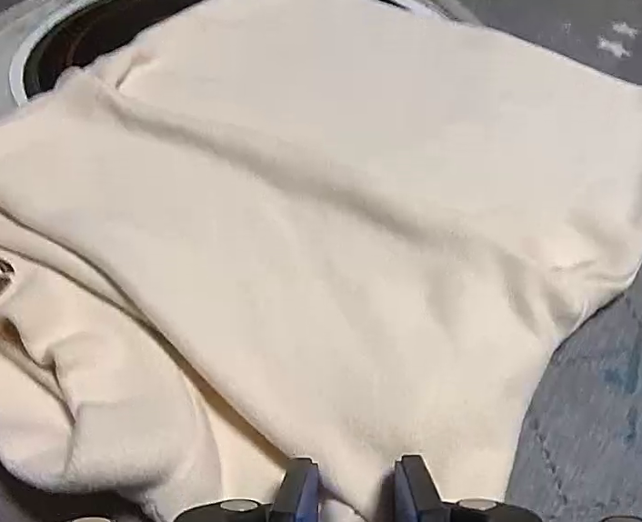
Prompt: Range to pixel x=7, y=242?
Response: roughly 22.2 cm

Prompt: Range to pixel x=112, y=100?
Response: roughly 28.2 cm

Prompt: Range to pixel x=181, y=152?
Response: roughly 26.3 cm

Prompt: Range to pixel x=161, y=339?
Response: roughly 19.6 cm

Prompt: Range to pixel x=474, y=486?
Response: roughly 16.4 cm

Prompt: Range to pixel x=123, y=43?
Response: roughly 37.4 cm

